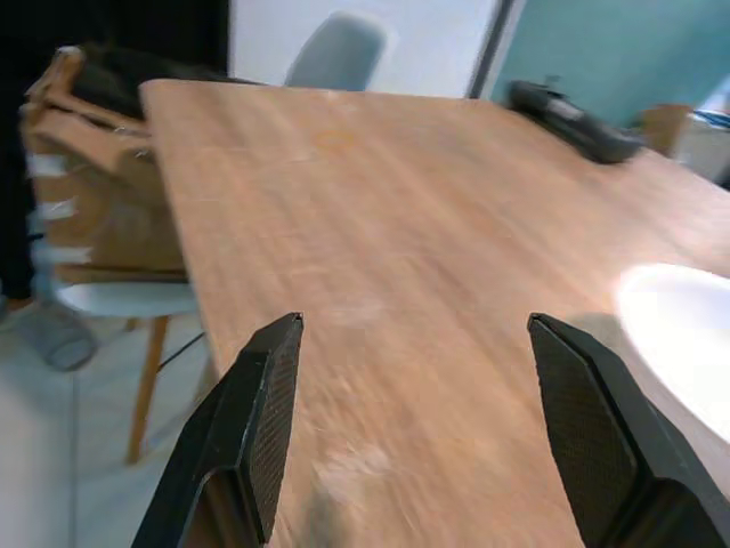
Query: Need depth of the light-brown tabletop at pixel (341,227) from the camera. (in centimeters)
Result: 35.9 cm
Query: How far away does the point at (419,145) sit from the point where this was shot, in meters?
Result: 0.536 m
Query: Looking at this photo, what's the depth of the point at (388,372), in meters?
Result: 0.253 m
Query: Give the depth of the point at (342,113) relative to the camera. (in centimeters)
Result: 56.3 cm
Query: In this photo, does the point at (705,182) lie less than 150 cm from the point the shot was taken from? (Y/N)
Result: Y
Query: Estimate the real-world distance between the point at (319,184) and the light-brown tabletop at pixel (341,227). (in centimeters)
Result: 6.8 cm
